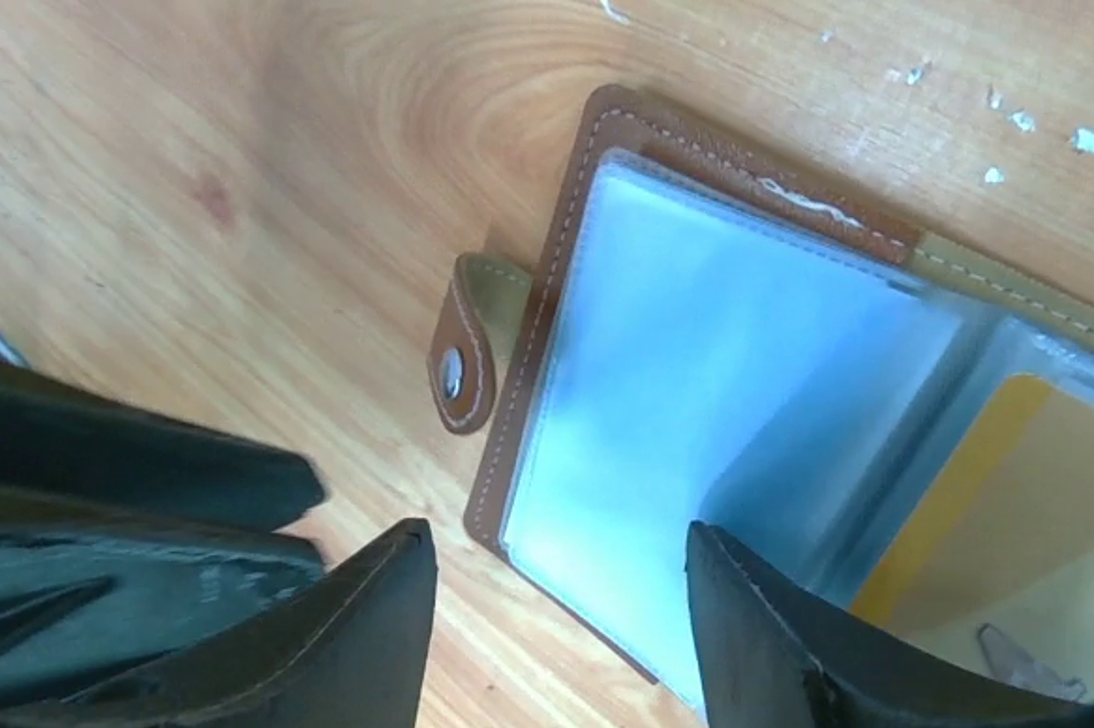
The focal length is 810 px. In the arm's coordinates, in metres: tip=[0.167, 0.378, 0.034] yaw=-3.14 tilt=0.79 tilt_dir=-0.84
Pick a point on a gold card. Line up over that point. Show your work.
Gold card: at (1093, 567)
Where the gripper would land: (587, 512)
Offset right in the picture ≈ 0.085 m
Offset up in the picture ≈ 0.014 m, ignoring height (the point only appears below the landing spot because of the viewpoint)
Picture right, in the arm's axes = (cos(yaw), sin(yaw)) = (cos(-3.14), sin(-3.14)) = (-1.000, -0.002)
Picture up, in the arm's axes = (-sin(yaw), cos(yaw)) = (0.002, -1.000)
Move = offset right × picture right + offset up × picture up = 0.085 × (-1.000, -0.002) + 0.014 × (0.002, -1.000) = (-0.085, -0.014) m
Target = tip + move = (0.167, 0.378) + (-0.085, -0.014) = (0.082, 0.364) m
Distance to move = √((-0.085)² + (-0.014)²) = 0.086 m
Lined up to begin with (within 0.02 m)? 0.086 ≥ 0.02, so no
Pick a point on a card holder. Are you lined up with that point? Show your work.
Card holder: at (926, 276)
Where the gripper would land: (587, 512)
Offset right in the picture ≈ 0.058 m
Offset up in the picture ≈ 0.050 m
Picture right, in the arm's axes = (cos(yaw), sin(yaw)) = (cos(-3.14), sin(-3.14)) = (-1.000, -0.002)
Picture up, in the arm's axes = (-sin(yaw), cos(yaw)) = (0.002, -1.000)
Move = offset right × picture right + offset up × picture up = 0.058 × (-1.000, -0.002) + 0.050 × (0.002, -1.000) = (-0.058, -0.050) m
Target = tip + move = (0.167, 0.378) + (-0.058, -0.050) = (0.109, 0.328) m
Distance to move = √((-0.058)² + (-0.050)²) = 0.077 m
Lined up (within 0.02 m)? 0.077 ≥ 0.02, so no
